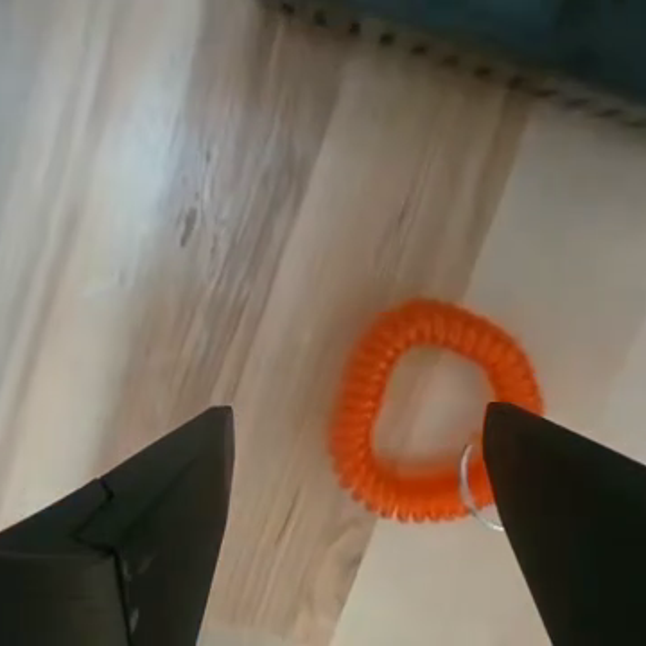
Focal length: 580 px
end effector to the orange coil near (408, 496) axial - 2 centimeters
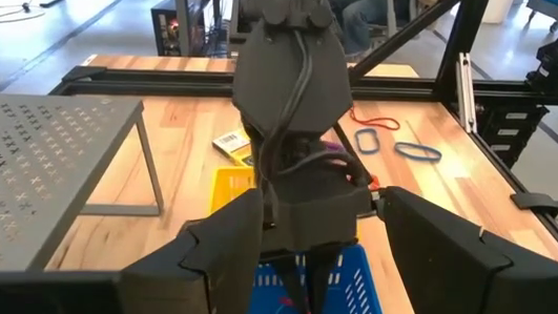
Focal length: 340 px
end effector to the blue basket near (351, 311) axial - 15 centimeters
